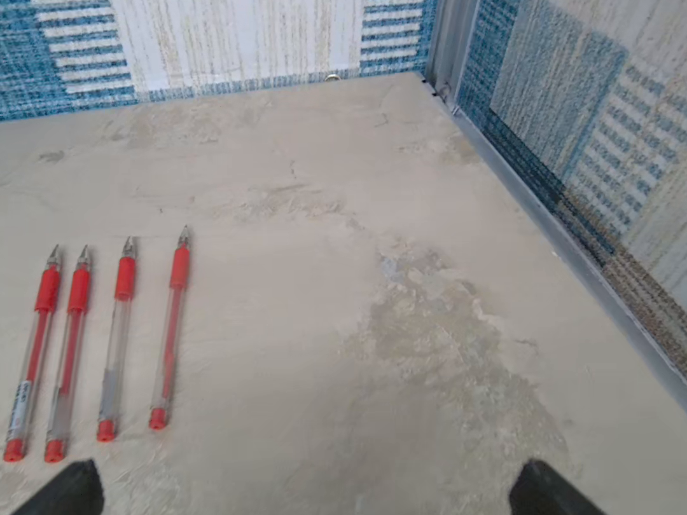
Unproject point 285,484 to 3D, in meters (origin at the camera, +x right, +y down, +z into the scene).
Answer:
(-0.029, 0.102, 0.209)

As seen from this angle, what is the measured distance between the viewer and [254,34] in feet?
1.470

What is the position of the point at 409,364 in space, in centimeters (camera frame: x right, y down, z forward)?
(3.6, 5.8, 25.4)

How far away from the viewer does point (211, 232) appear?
312 mm

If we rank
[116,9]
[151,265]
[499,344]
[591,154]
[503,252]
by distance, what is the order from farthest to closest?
[116,9] → [591,154] → [503,252] → [151,265] → [499,344]

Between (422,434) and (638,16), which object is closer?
(422,434)

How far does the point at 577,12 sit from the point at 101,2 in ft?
1.367

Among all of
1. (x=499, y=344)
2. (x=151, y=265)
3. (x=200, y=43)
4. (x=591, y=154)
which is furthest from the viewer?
(x=200, y=43)

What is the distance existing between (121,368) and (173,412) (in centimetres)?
4.2

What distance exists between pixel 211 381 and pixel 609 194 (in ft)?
1.017

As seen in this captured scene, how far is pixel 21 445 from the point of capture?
20.5cm

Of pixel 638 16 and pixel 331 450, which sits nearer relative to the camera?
pixel 331 450

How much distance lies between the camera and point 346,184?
0.355 metres

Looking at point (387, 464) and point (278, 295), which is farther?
point (278, 295)

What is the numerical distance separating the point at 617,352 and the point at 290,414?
0.196m

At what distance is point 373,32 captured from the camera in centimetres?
48.2

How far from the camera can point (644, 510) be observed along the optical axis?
0.216 metres

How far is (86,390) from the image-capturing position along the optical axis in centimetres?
22.9

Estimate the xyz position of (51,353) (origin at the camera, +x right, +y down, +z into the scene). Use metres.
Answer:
(-0.173, 0.053, 0.241)

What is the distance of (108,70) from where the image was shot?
429mm

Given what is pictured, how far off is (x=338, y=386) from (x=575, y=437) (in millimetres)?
124

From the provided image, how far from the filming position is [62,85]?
16.74 inches

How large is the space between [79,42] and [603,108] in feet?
1.549
